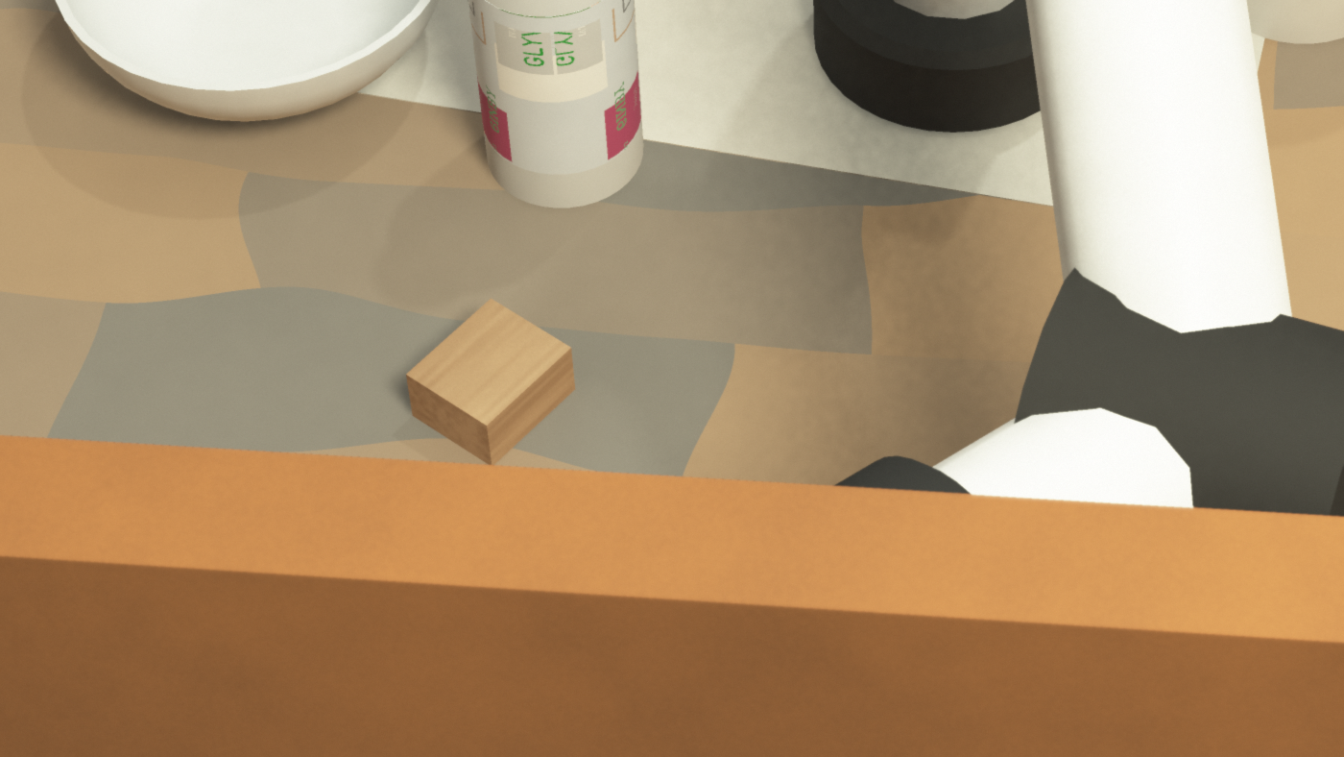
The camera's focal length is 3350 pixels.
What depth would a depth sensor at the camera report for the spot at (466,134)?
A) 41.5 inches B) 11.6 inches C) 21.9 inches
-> A) 41.5 inches
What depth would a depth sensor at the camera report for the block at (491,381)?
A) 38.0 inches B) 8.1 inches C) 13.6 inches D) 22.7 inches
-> A) 38.0 inches
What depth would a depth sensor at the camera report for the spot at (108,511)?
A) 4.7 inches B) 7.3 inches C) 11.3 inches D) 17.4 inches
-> D) 17.4 inches
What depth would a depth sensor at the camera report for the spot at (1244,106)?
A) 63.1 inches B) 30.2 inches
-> B) 30.2 inches
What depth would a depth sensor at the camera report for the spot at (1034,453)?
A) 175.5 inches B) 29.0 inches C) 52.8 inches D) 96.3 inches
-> B) 29.0 inches
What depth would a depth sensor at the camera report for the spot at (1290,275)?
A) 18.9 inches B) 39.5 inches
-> B) 39.5 inches
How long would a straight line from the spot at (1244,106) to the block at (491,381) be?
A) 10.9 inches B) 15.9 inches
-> A) 10.9 inches
